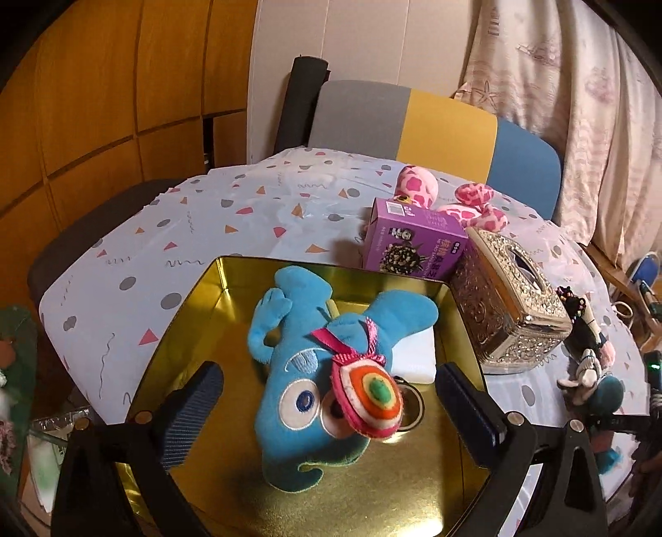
**How far into the scene is the striped felt disc at pixel (368, 396), counting from the camera in centimetres?**
About 14.1cm.

**From this vantage point, how far off is the spot at (230, 291) in centimetres?**
About 29.9cm.

**Depth of the purple box at pixel (413, 243) from the viewer in centimetres?**
About 28.4cm.

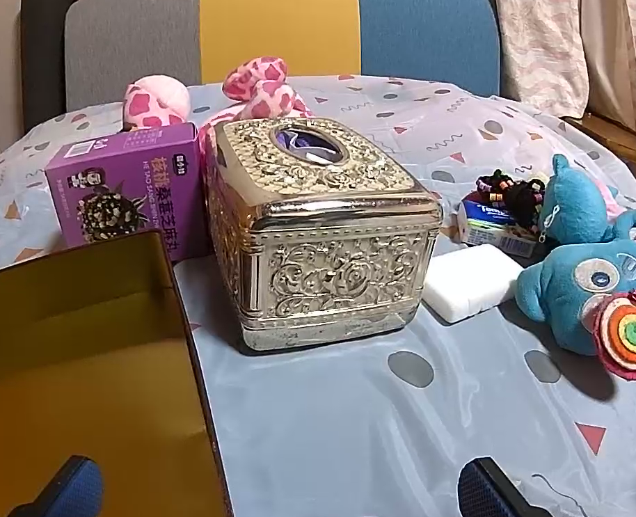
**How far into the scene is the tray at pixel (19, 404), counting from the camera in centimetres?**
About 20.9cm.

**From this vantage point, how far off is the plush toy at pixel (624, 300) in centimetres?**
About 24.0cm.

**Depth of the spot at (85, 237) from the viewer in centimetres?**
About 30.5cm.

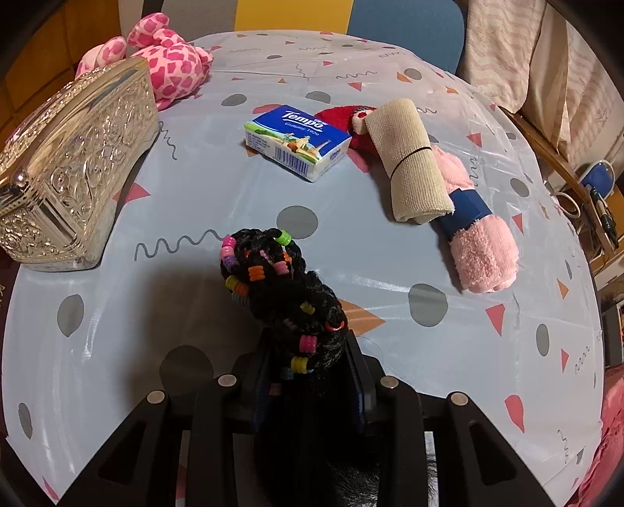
**How far into the scene is the Tempo tissue pack at pixel (298, 142), counting from the camera in centimetres?**
About 15.4cm.

**From this vantage point, how far off is the beige rolled cloth at pixel (411, 158) in centimetres?**
About 13.9cm.

**Depth of the spot at (503, 201) from the viewer in centimetres?**
About 19.3cm.

